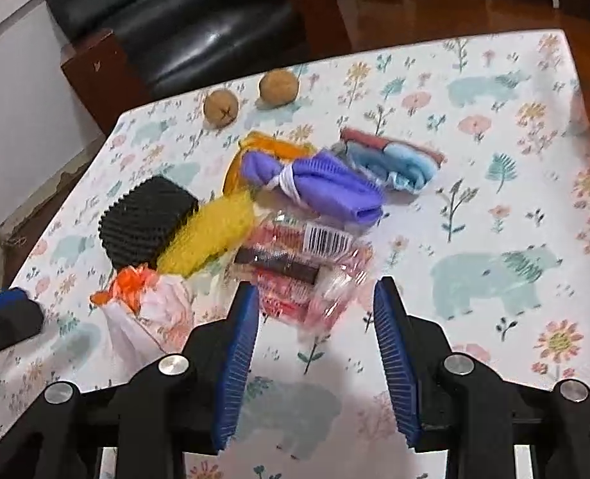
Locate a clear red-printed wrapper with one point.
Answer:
[307,264]

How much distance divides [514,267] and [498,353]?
46 mm

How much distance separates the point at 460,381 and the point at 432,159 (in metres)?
0.158

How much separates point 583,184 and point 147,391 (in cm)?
22.3

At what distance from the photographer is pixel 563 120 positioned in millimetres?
207

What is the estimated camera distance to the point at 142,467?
0.056 metres

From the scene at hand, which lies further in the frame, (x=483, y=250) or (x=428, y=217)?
(x=428, y=217)

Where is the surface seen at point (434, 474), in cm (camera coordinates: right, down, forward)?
(5.4, 9.7, 13.2)

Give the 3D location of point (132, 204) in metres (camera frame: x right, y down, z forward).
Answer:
(-0.130, -0.025, 0.298)

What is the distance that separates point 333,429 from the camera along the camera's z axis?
16.3cm

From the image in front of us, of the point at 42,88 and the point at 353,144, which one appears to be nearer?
the point at 353,144

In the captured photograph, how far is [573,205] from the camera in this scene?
0.174 m

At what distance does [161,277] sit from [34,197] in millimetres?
1843

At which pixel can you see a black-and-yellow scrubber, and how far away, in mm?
[166, 226], 260 mm

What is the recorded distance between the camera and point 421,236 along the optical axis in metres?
0.211

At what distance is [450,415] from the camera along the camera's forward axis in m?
0.069

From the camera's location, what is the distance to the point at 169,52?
1.140m

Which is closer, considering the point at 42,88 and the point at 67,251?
the point at 67,251

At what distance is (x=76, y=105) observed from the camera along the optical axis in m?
1.536
